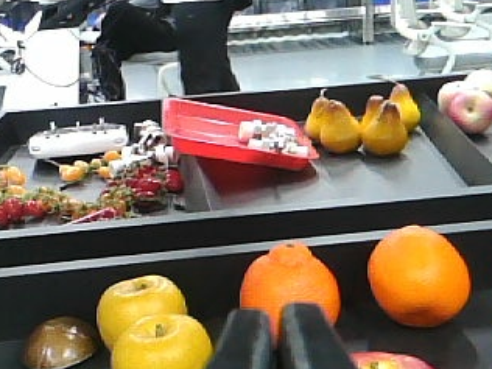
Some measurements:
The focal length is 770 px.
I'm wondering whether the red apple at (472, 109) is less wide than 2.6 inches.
no
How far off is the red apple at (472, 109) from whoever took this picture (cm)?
It's 134.1 centimetres away.
